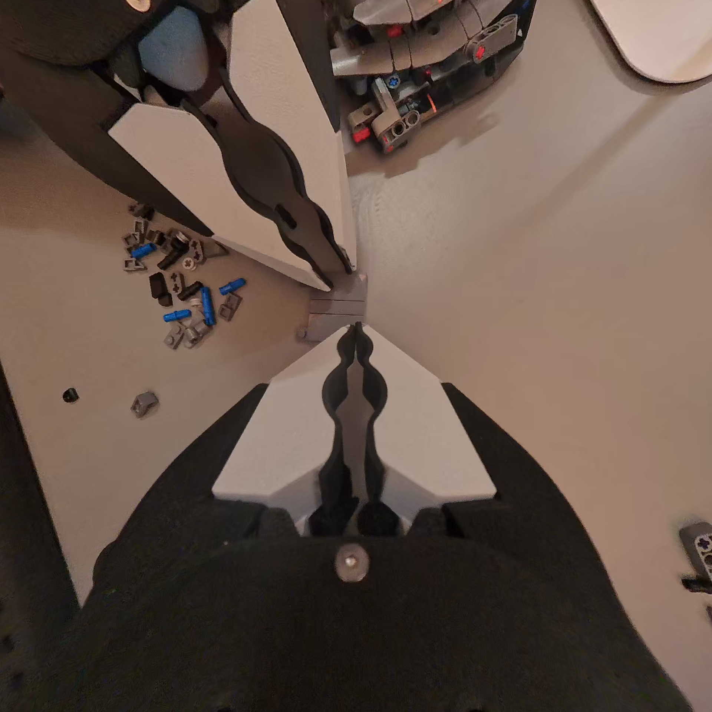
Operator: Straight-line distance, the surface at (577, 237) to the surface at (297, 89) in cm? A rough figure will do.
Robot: about 15 cm
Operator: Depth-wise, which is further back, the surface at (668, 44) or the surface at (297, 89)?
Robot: the surface at (668, 44)
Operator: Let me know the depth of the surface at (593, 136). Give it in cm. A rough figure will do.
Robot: about 16 cm
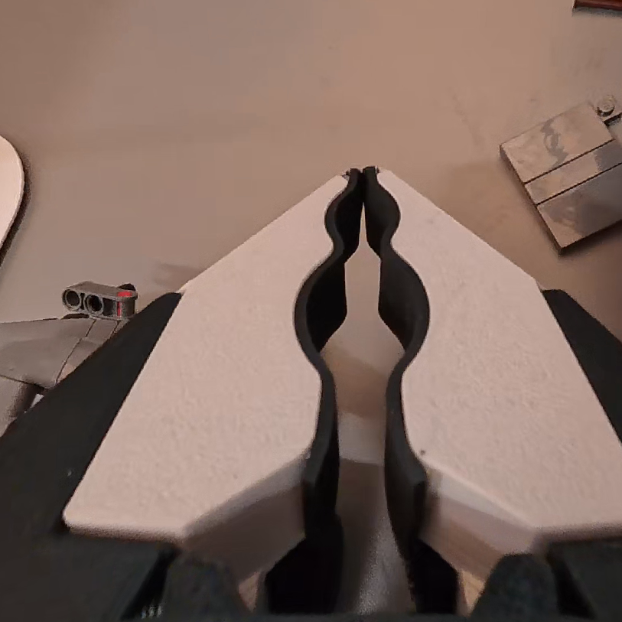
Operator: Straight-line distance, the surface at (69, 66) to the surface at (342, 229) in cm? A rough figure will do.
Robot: about 19 cm
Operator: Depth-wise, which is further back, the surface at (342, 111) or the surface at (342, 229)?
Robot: the surface at (342, 111)
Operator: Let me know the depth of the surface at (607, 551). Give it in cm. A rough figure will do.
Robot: about 6 cm
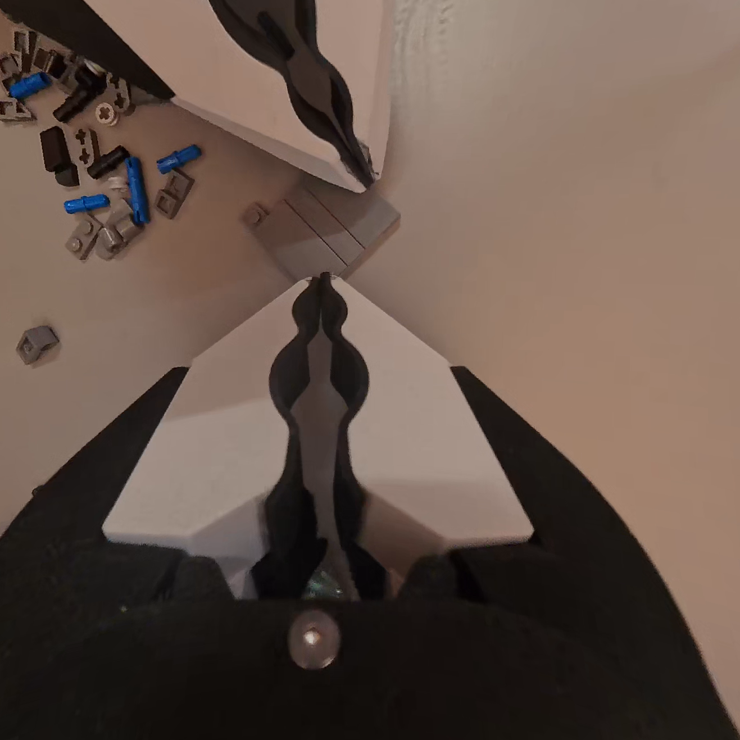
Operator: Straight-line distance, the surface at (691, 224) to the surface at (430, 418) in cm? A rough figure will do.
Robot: about 12 cm
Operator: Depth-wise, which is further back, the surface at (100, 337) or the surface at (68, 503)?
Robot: the surface at (100, 337)
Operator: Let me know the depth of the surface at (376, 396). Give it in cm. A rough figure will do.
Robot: about 9 cm
